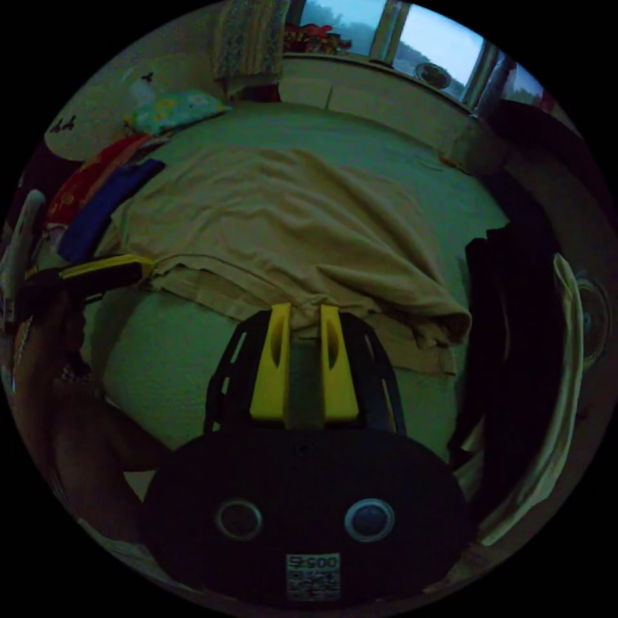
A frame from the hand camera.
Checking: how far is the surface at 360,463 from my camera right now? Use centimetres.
4.0
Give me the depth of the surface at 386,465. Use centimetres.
3.9
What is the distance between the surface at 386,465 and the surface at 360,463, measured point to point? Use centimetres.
0.8
